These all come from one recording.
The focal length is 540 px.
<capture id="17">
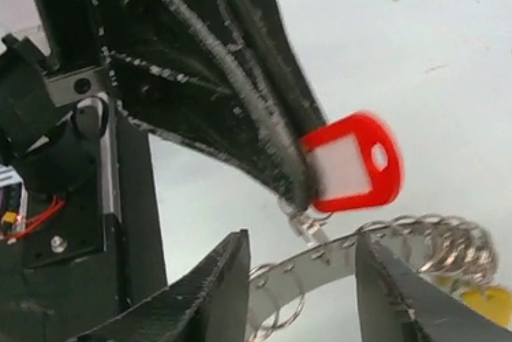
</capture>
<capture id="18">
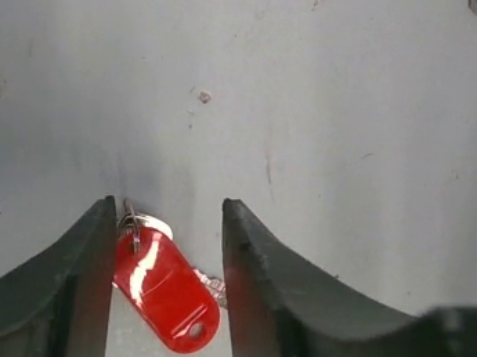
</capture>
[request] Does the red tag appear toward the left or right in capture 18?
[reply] left
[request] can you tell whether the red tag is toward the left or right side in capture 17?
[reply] right
